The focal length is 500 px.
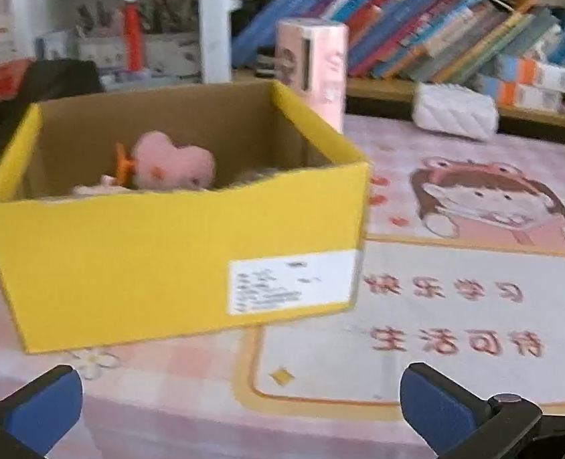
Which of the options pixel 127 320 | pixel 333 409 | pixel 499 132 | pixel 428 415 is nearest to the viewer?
pixel 428 415

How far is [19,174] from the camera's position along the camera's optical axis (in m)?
0.329

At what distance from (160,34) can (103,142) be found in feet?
1.784

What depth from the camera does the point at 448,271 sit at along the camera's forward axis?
417 millimetres

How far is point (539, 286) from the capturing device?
1.317ft

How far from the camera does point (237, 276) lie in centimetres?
32.2

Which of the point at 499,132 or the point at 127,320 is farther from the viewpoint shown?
the point at 499,132

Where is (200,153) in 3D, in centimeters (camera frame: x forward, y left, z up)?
(46.0, 7.6, 7.1)

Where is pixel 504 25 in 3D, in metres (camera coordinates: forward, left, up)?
(0.743, -0.382, 0.348)

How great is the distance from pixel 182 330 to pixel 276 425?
97 mm

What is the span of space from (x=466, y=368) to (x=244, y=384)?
0.500 feet

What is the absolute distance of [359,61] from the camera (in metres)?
0.820

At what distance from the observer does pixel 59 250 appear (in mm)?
274

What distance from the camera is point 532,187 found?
0.580 metres

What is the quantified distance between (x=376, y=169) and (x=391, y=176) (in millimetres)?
26

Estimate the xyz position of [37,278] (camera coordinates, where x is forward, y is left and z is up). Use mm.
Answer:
(278, 149, -29)

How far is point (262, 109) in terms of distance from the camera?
1.602ft

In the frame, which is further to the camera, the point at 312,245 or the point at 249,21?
the point at 249,21

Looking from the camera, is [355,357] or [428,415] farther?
[355,357]

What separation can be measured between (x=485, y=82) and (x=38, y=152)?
68.7 centimetres

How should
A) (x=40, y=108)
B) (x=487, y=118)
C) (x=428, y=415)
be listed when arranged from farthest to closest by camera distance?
1. (x=487, y=118)
2. (x=40, y=108)
3. (x=428, y=415)

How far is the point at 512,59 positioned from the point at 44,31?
89.9cm

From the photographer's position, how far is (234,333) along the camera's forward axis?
1.117ft
